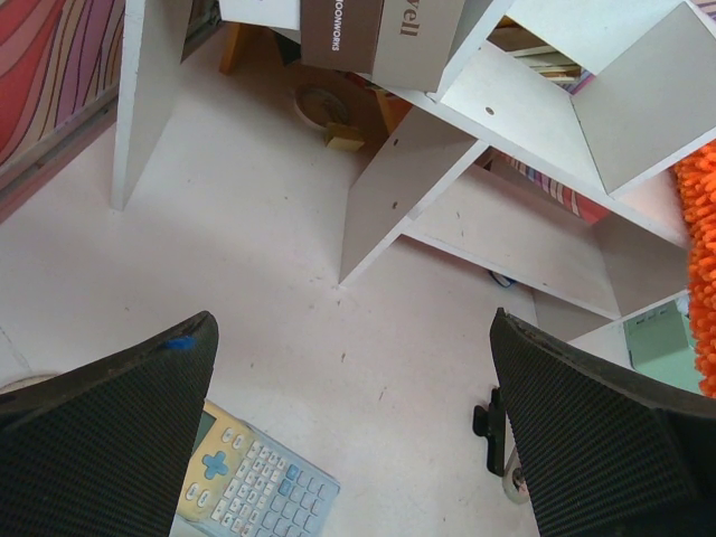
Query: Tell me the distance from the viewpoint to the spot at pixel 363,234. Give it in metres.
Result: 0.488
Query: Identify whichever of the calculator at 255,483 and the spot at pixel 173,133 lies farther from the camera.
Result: spot at pixel 173,133
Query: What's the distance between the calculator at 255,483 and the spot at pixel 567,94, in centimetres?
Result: 47.0
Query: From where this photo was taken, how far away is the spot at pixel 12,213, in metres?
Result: 0.376
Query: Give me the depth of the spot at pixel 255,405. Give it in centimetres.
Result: 39.1
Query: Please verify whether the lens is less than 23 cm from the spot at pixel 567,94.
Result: no
